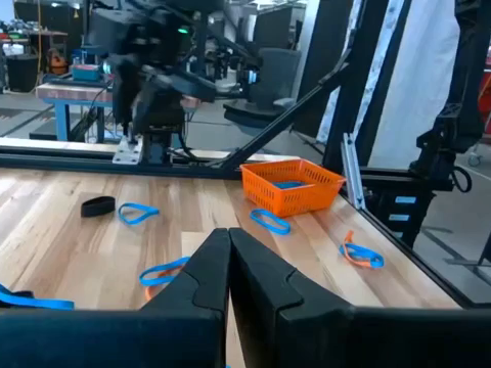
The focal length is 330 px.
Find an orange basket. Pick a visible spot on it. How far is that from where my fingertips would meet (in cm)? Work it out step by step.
Where the fingertips would meet: pixel (231, 244), depth ≈ 11.0 cm
Orange basket: pixel (293, 200), depth ≈ 52.1 cm
Ahead = object depth - fingertip depth = 52.1 - 11.0 = 41.1 cm
Right of the fingertips ≈ 13.5 cm
Down from the fingertips ≈ 0.3 cm
Distance = √(ahead² + right² + down²) = √(41.1² + 13.5² + 0.3²) = 43.3 cm
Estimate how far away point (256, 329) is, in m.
0.07
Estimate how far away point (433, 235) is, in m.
2.28
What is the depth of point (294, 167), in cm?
63.9
